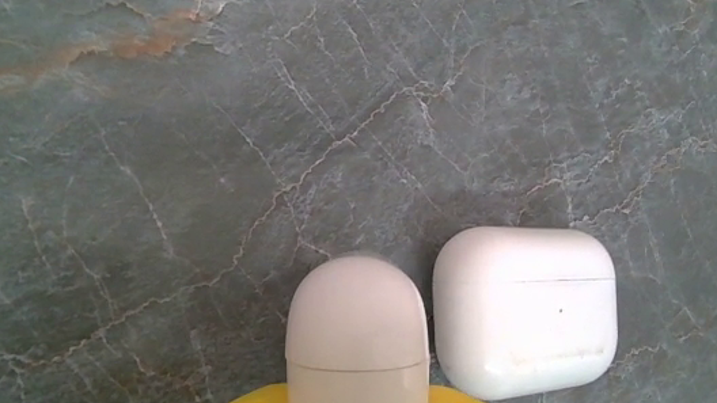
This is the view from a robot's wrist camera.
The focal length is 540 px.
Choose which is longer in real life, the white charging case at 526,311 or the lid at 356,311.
The white charging case.
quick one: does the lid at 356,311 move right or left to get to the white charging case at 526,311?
Right.
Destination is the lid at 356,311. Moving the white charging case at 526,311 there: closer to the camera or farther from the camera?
Closer.
